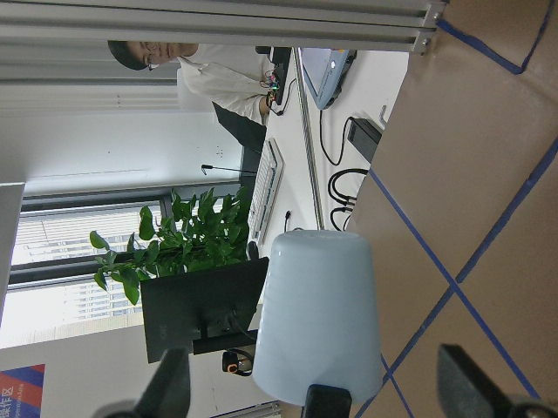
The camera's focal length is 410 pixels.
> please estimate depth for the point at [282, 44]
around 445 mm
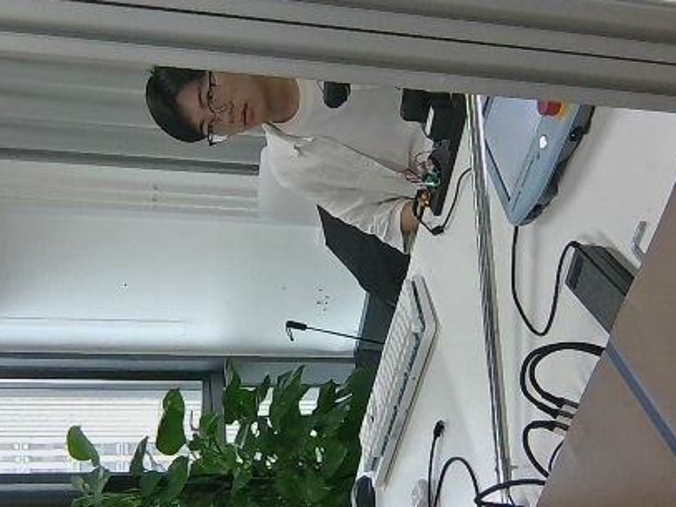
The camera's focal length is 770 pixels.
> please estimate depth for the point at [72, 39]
around 403 mm
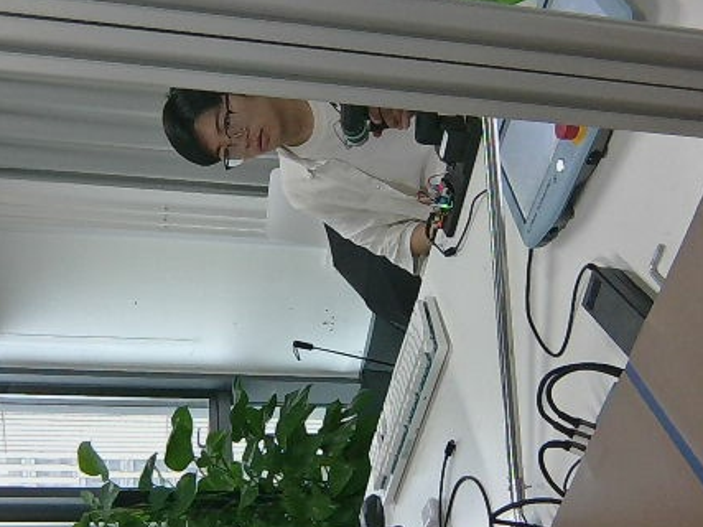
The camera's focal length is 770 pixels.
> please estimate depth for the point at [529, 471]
around 923 mm
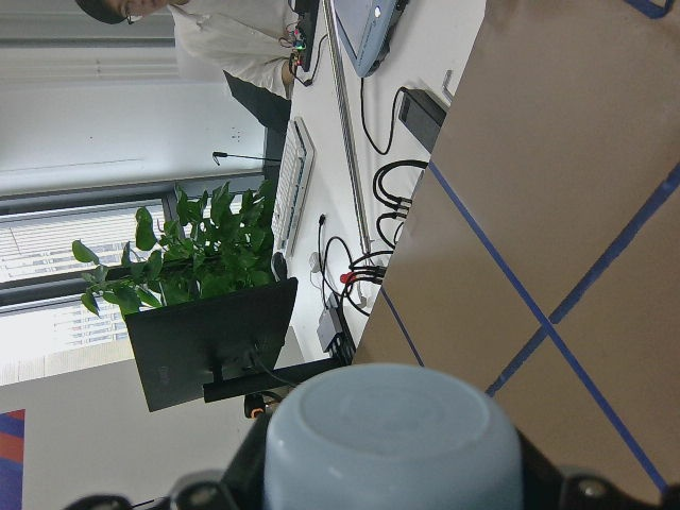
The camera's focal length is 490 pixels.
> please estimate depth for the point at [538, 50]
around 411 mm
